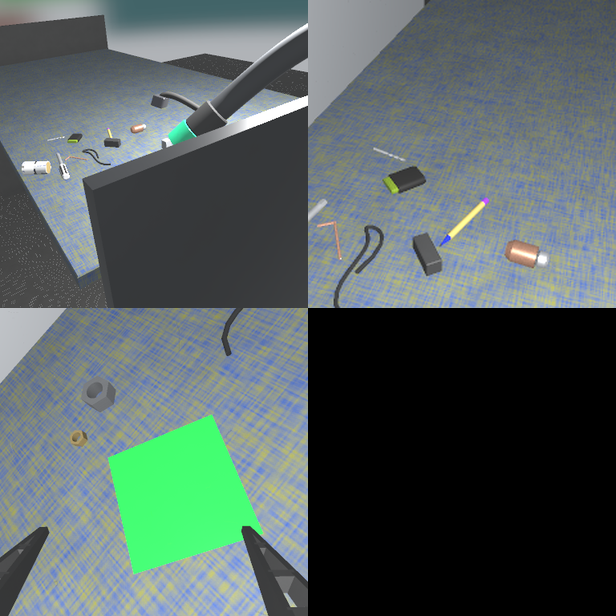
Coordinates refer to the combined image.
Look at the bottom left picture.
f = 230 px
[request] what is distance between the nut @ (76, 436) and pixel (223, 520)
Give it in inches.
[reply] 5.7 inches.
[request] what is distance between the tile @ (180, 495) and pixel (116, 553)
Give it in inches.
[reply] 2.5 inches.
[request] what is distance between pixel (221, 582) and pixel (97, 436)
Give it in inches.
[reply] 5.9 inches.
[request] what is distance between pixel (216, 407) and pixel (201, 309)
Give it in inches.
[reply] 4.0 inches.
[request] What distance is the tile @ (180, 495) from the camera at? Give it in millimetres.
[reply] 161 millimetres.
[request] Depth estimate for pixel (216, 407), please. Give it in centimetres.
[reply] 17.6 centimetres.
